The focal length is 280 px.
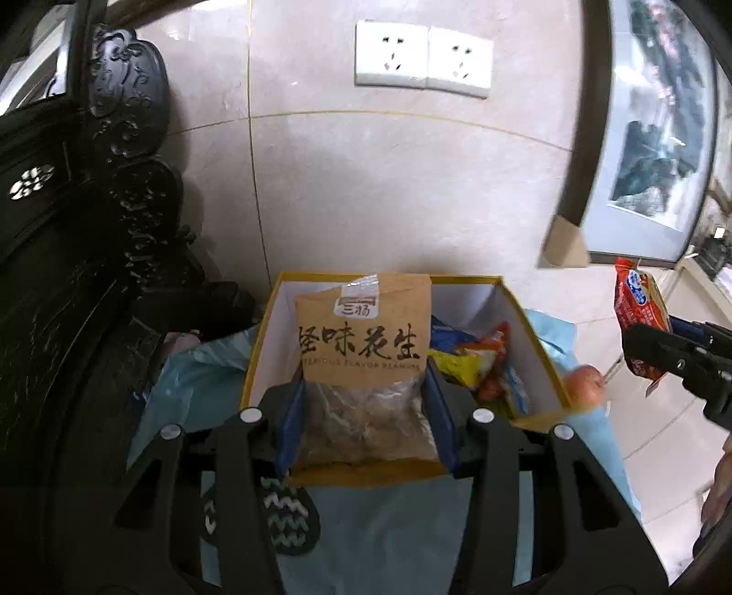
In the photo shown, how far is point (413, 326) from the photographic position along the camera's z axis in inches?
4.31

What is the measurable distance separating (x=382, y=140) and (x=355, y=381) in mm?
308

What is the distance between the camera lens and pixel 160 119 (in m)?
0.191

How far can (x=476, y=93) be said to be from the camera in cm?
27.2

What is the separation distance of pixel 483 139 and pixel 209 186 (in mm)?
380

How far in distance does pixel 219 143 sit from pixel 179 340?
0.290 metres

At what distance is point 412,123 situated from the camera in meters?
0.302

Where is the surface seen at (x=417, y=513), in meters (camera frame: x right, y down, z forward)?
(0.057, 0.244, 0.236)

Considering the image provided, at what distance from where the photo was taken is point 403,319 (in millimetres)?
110

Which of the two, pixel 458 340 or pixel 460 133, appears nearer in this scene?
pixel 460 133

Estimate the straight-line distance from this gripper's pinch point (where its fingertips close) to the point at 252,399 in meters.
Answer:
0.163

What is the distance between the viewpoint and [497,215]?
1.280ft

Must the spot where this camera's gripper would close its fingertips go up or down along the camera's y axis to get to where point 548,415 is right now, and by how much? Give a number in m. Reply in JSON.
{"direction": "down", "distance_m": 0.084}

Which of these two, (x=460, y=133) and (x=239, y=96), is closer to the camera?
(x=239, y=96)

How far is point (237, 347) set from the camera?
344mm

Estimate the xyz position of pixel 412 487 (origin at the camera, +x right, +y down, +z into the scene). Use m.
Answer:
(0.053, 0.222, 0.262)

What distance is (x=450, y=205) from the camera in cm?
37.7

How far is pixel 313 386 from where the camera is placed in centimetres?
10.4

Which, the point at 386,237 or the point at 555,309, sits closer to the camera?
the point at 386,237

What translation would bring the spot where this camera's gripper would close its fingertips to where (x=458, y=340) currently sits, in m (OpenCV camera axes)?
(0.134, 0.035, 0.258)

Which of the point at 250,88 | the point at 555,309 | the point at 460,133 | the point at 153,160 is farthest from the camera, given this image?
the point at 555,309

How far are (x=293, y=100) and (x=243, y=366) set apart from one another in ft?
1.129

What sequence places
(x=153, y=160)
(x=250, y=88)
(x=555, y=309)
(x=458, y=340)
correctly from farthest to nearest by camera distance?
(x=555, y=309), (x=458, y=340), (x=250, y=88), (x=153, y=160)

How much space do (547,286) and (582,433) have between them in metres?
0.308

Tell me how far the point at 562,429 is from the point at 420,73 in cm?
35.9

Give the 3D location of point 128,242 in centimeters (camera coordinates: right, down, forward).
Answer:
(-31.3, -6.5, 26.8)

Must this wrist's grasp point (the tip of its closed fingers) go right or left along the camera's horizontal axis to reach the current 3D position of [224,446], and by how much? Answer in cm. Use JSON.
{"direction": "left", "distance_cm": 3.7}
